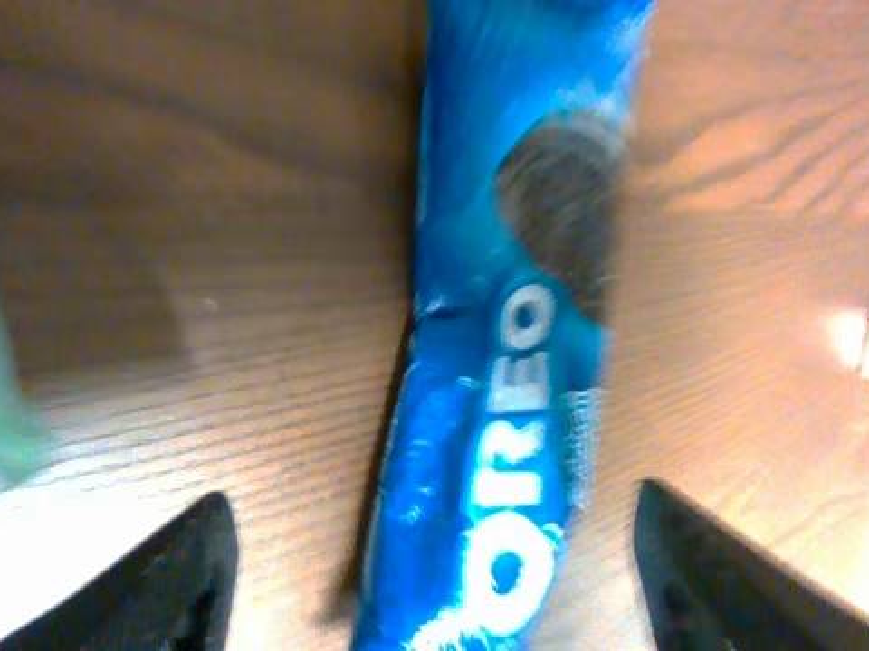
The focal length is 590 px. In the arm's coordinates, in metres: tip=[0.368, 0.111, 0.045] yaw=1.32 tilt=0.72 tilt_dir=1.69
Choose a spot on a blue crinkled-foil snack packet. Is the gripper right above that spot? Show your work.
Blue crinkled-foil snack packet: at (533, 60)
Spot straight below the gripper: (264, 432)
Gap right in the image ≈ 0.055 m
Gap up in the image ≈ 0.086 m
Image right, in the arm's axes = (cos(yaw), sin(yaw)) = (cos(1.32), sin(1.32)) = (0.248, 0.969)
Image up, in the arm's axes = (-sin(yaw), cos(yaw)) = (-0.969, 0.248)
Move = gap right * image right + gap up * image up = 0.055 * (0.248, 0.969) + 0.086 * (-0.969, 0.248) = (-0.070, 0.075) m
Target = tip + move = (0.368, 0.111) + (-0.070, 0.075) = (0.298, 0.186) m
Distance to move = sqrt((-0.070)^2 + 0.075^2) = 0.103 m
Lined up (within 0.02 m)? 0.103 >= 0.02, so no
